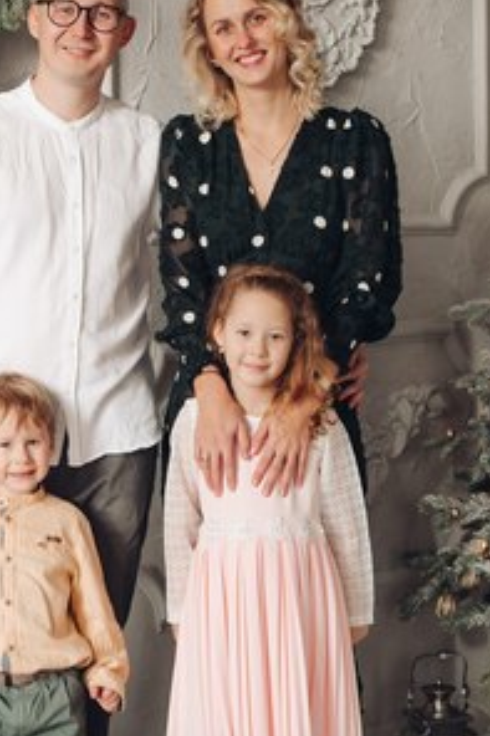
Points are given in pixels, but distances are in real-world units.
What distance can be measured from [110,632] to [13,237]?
662 millimetres

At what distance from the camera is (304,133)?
10.4 feet

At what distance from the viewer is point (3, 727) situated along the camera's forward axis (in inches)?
118

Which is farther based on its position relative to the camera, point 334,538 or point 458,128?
point 458,128

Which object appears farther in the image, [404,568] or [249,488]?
[404,568]

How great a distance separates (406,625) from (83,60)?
164cm

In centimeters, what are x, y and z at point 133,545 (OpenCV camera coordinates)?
(-19, 31, 322)

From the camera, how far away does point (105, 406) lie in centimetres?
313

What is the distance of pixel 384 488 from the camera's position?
4070 mm

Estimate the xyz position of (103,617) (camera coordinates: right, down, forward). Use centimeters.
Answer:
(-23, 40, 300)

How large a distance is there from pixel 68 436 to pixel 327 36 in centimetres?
128

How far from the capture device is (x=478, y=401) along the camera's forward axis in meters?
3.81

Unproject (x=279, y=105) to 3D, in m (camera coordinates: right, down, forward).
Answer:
(0.06, -0.44, 3.16)

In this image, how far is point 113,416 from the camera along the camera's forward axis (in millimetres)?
3146

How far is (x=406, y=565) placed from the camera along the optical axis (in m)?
4.03

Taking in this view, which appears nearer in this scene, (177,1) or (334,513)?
(334,513)

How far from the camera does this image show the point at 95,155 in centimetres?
313

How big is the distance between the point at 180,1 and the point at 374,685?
1521mm

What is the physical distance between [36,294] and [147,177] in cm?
30

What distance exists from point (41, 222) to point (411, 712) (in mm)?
1317

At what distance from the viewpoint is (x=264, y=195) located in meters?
3.15
